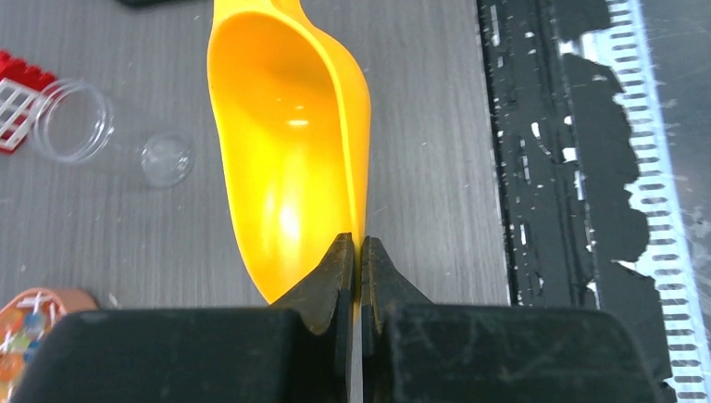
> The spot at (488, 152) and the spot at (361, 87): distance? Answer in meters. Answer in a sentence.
The distance from the spot at (488, 152) to the spot at (361, 87) is 0.239m.
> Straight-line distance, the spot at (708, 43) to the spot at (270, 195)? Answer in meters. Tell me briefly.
Straight-line distance, the spot at (708, 43) to the spot at (270, 195): 0.378m.
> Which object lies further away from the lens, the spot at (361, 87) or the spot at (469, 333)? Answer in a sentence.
Comparing the spot at (361, 87) with the spot at (469, 333), the object at greater depth is the spot at (361, 87).
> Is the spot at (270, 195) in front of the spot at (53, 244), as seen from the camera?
Yes
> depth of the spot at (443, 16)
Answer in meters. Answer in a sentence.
Relative to the camera, the spot at (443, 16) sits at a depth of 0.373m.
